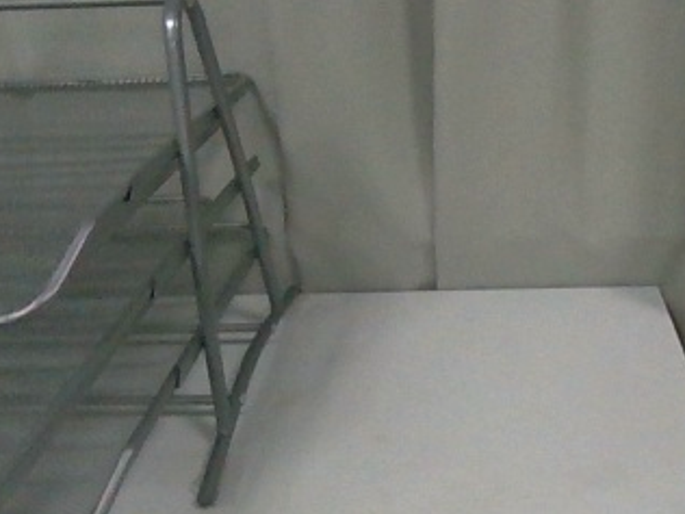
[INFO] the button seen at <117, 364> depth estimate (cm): Button not visible.
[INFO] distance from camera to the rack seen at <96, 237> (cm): 41.6
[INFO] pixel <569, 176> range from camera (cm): 67.7
